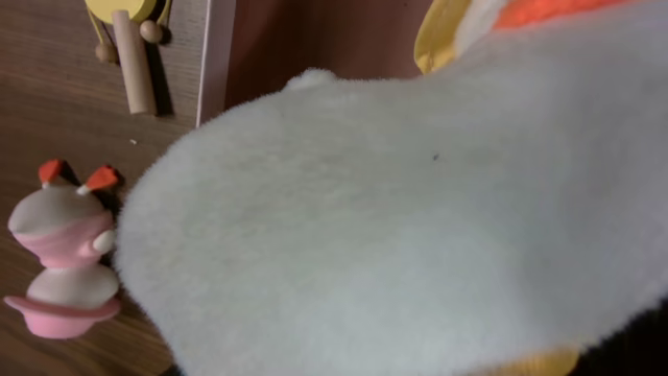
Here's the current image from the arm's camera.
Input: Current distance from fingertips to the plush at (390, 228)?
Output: about 60 millimeters
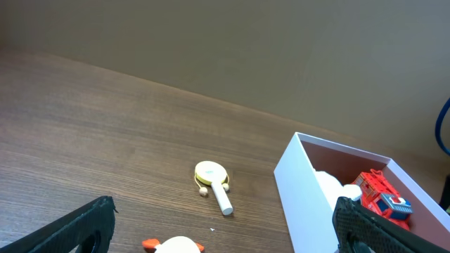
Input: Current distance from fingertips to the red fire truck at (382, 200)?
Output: about 343 millimeters
